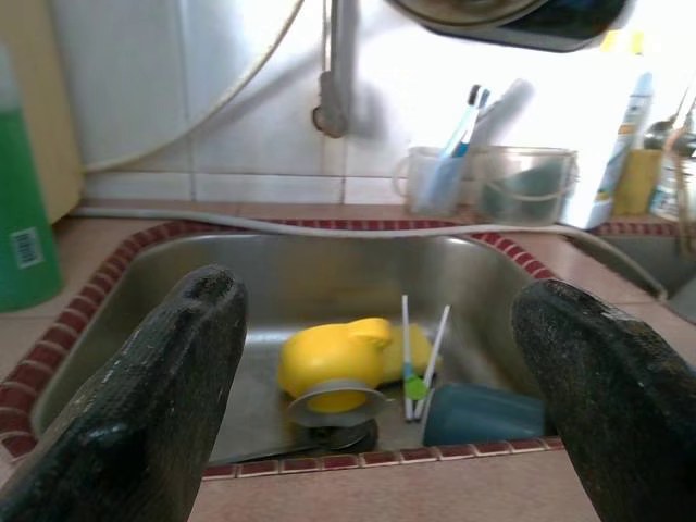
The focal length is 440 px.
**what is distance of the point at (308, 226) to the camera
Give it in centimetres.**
51.2

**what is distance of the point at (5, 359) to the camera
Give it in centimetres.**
26.4

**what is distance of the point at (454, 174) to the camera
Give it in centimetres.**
53.0

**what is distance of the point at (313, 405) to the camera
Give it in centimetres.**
42.5

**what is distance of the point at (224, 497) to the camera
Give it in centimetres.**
19.1

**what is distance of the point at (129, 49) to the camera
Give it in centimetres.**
47.6

